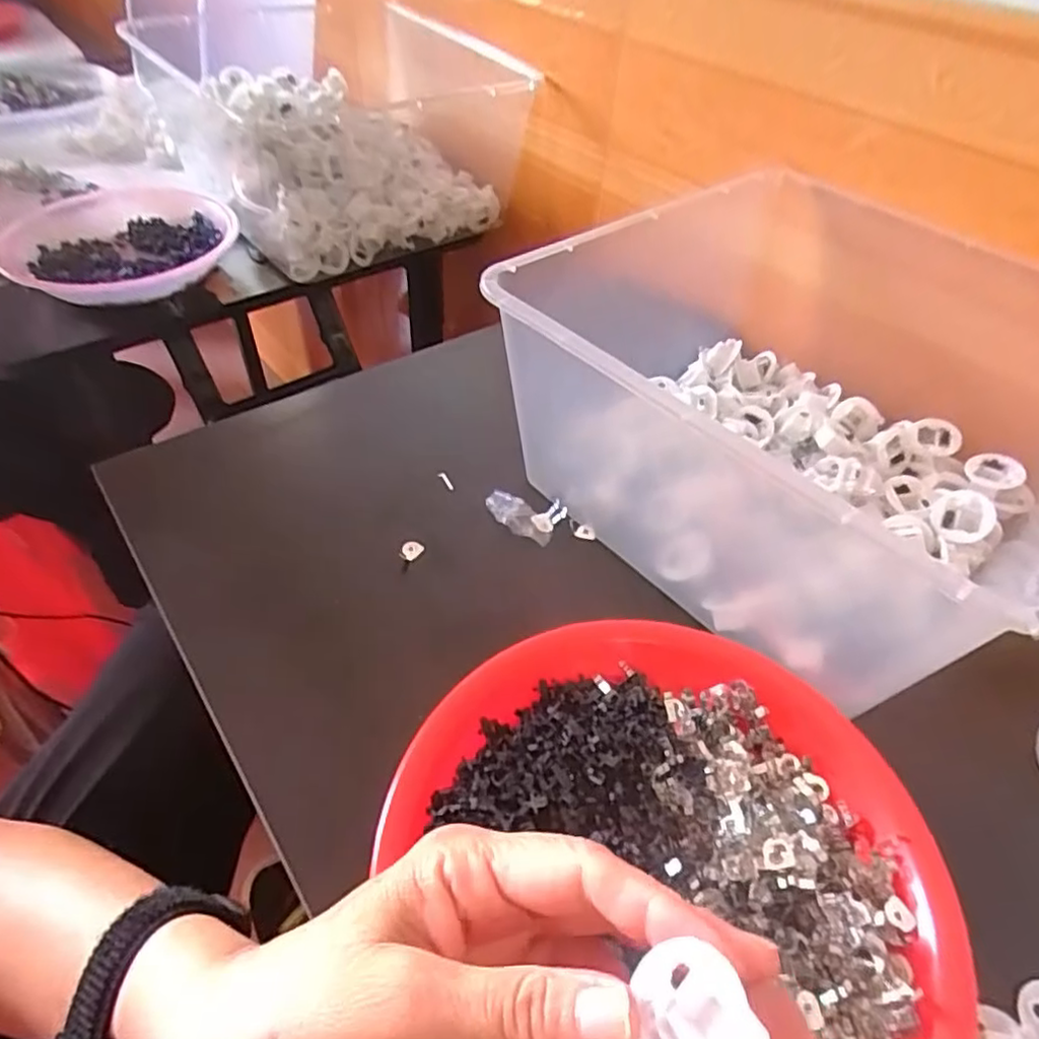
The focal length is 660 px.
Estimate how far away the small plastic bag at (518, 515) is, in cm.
41.9
